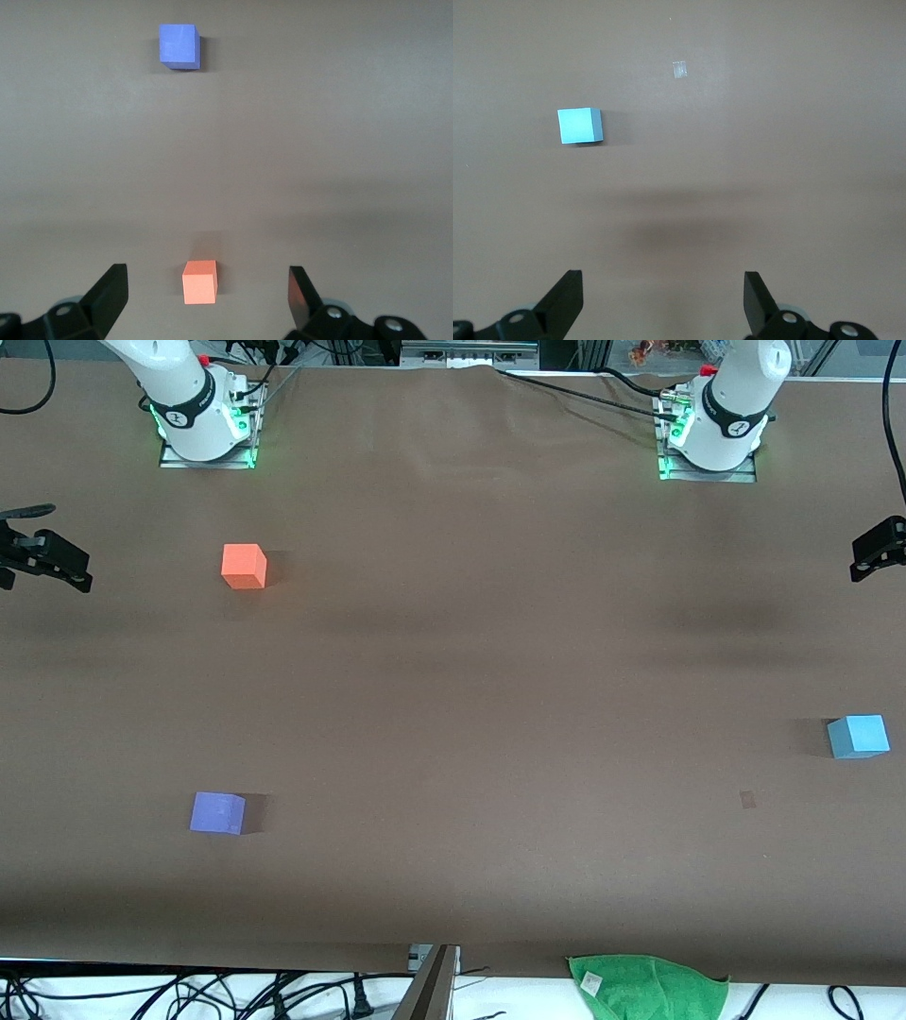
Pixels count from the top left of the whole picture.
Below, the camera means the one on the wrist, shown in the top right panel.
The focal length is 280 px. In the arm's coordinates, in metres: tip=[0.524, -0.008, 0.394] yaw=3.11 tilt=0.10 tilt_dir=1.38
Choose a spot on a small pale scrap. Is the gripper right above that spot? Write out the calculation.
Small pale scrap: at (679, 70)
Where the gripper would land: (679, 166)
Gap right in the picture: about 0.005 m
Gap up in the picture: about 0.186 m
Picture right, in the arm's axes = (cos(yaw), sin(yaw)) = (cos(3.11), sin(3.11)) = (-1.000, 0.032)
Picture up, in the arm's axes = (-sin(yaw), cos(yaw)) = (-0.032, -1.000)
Move = gap right * picture right + gap up * picture up = 0.005 * (-1.000, 0.032) + 0.186 * (-0.032, -1.000) = (-0.011, -0.186) m
Target = tip + move = (0.524, -0.008) + (-0.011, -0.186) = (0.513, -0.194) m
Distance to move = sqrt((-0.011)^2 + (-0.186)^2) = 0.186 m
Lined up (within 0.02 m)? 0.186 >= 0.02, so no
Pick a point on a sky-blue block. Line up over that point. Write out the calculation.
Sky-blue block: at (579, 126)
Where the gripper would land: (679, 166)
Gap right in the picture: about -0.179 m
Gap up in the picture: about 0.086 m
Picture right, in the arm's axes = (cos(yaw), sin(yaw)) = (cos(3.11), sin(3.11)) = (-1.000, 0.032)
Picture up, in the arm's axes = (-sin(yaw), cos(yaw)) = (-0.032, -1.000)
Move = gap right * picture right + gap up * picture up = -0.179 * (-1.000, 0.032) + 0.086 * (-0.032, -1.000) = (0.176, -0.092) m
Target = tip + move = (0.524, -0.008) + (0.176, -0.092) = (0.700, -0.100) m
Distance to move = sqrt(0.176^2 + (-0.092)^2) = 0.199 m
Lined up before the move (within 0.02 m)? 0.199 >= 0.02, so no
